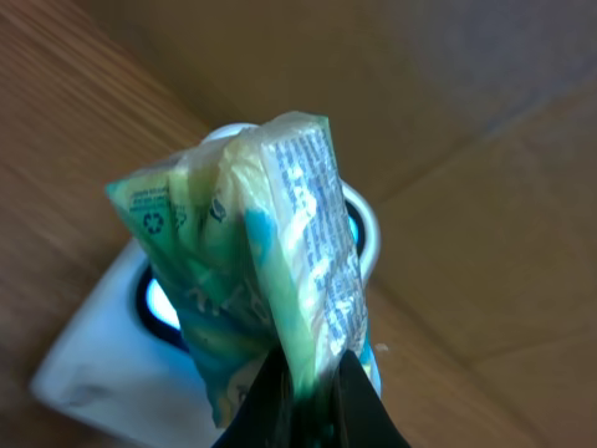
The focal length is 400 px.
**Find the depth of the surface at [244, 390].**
96 millimetres.

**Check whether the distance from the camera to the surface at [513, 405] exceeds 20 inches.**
No.

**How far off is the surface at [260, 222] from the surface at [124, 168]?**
173 millimetres.

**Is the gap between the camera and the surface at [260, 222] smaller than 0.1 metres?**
Yes.

